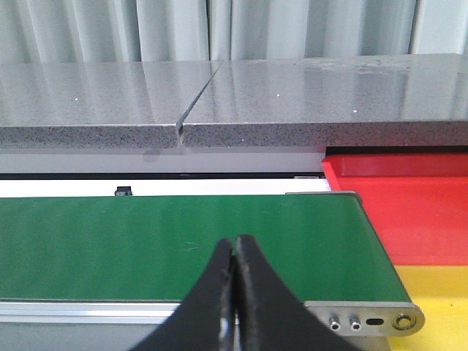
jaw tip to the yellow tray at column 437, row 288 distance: 29.7 cm
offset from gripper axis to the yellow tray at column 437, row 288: right 18.5 cm, down 15.1 cm
